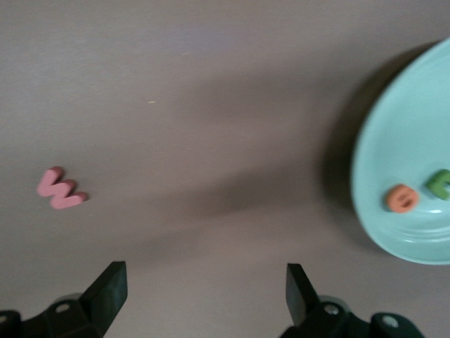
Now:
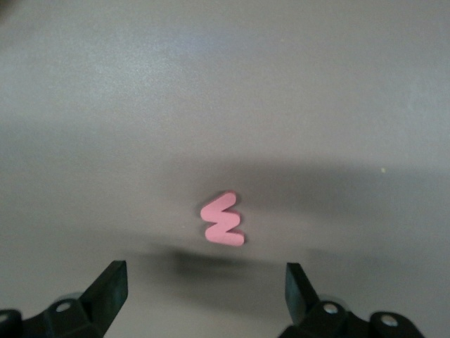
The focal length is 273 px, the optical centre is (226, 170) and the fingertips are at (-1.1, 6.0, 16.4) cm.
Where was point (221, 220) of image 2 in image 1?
[56, 191]
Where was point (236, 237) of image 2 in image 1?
[75, 198]
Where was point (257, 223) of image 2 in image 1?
[88, 181]
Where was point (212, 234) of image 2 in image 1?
[56, 203]
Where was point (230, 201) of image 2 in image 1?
[54, 175]
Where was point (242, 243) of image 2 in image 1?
[83, 200]
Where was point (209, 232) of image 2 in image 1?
[54, 203]
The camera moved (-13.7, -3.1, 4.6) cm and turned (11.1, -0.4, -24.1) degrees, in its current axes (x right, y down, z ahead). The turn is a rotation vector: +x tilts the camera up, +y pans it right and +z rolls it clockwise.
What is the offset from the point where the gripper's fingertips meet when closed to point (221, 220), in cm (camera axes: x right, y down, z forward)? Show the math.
In image 1: (56, 191)
Lens distortion: small
Without the rotation = (56, 191) rotated by (-11.1, 0.4, 24.1) degrees = (53, 171)
Disparity in x = 53 - 221 = -168 px
Pixels from centre = 53 - 226 = -173 px
Depth = (focal length * move right - pixels from centre * move ahead) / disparity = (273 * (-13.7) - (-173) * 4.6) / (-168) = (-3740.1 - (-795.8)) / (-168) = -2944.3 / (-168) = 17.5 cm
Right of the camera = (x - centre x) * depth / focal length = (221 - 226) * 17.5 / 273 = -0.3 cm
Down from the camera = (y - centre y) * depth / focal length = (220 - 170) * 17.5 / 273 = 3.2 cm
Offset = (right, down, depth) - fingertips = (-0.3, 3.2, 17.5) - (-1.1, 6.0, 16.4) = (0.8, -2.8, 1.1) cm
If I closed now, would that point be between the fingertips? no
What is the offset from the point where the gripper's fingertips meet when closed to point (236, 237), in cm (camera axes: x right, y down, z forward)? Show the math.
In image 1: (75, 198)
Lens distortion: small
Without the rotation = (75, 198) rotated by (-11.1, 0.4, 24.1) degrees = (66, 185)
Disparity in x = 66 - 236 = -170 px
Pixels from centre = 66 - 226 = -160 px
Depth = (focal length * move right - pixels from centre * move ahead) / disparity = (273 * (-13.7) - (-160) * 4.6) / (-170) = (-3740.1 - (-736)) / (-170) = -3004.1 / (-170) = 17.7 cm
Right of the camera = (x - centre x) * depth / focal length = (236 - 226) * 17.7 / 273 = 0.6 cm
Down from the camera = (y - centre y) * depth / focal length = (237 - 170) * 17.7 / 273 = 4.3 cm
Offset = (right, down, depth) - fingertips = (0.6, 4.3, 17.7) - (-1.1, 6.0, 16.4) = (1.7, -1.7, 1.3) cm
If I closed now, would that point be between the fingertips? maybe
